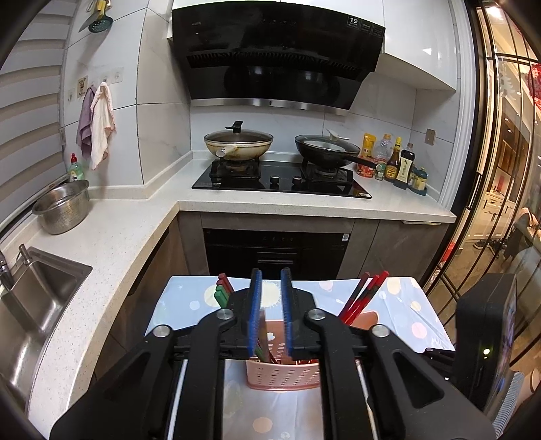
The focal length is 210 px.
Q1. Quick one: the hob located at (281, 183) nearer the lens than the counter located at (112, 237)?
(A) No
(B) Yes
A1. (A) No

Q2. What's the distance from my viewpoint to the spot at pixel (191, 108)?
(A) 23.1 cm
(B) 48.7 cm
(C) 102.4 cm
(D) 215.6 cm
A2. (C) 102.4 cm

Q3. What distance separates the counter located at (112, 237) from the hob located at (281, 183)?
(A) 32.9 cm
(B) 67.3 cm
(C) 47.1 cm
A3. (B) 67.3 cm

Q4. What distance is the basket located at (284, 376) from the camera at?
(A) 42.3 cm
(B) 21.6 cm
A4. (B) 21.6 cm

Q5. depth check: the spot at pixel (356, 129) beyond the spot at pixel (115, 336)?
(A) Yes
(B) No
A5. (A) Yes

Q6. So how far away from us is the spot at pixel (230, 350) in this picture?
(A) 1.9 cm
(B) 11.0 cm
(C) 6.1 cm
(D) 3.4 cm
A6. (C) 6.1 cm

Q7. camera to the spot at pixel (263, 108) distance pls
(A) 15.4 cm
(B) 105.8 cm
(C) 29.2 cm
(D) 55.6 cm
A7. (B) 105.8 cm

Q8. What is the Euclidean distance between the basket located at (284, 376) and the spot at pixel (381, 134)?
(A) 64.2 cm
(B) 137.6 cm
A8. (B) 137.6 cm

